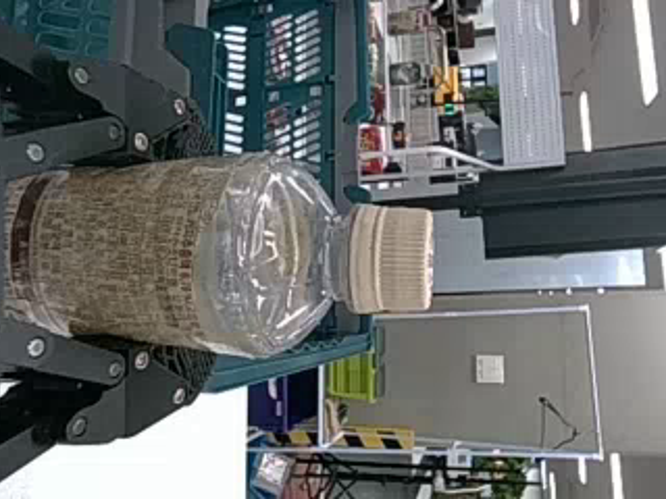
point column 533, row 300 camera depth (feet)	6.6
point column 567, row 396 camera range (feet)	6.2
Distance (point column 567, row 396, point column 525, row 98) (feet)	4.3
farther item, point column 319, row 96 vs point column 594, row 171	point column 594, row 171
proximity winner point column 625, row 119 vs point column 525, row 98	point column 525, row 98
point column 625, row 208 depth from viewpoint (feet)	4.3
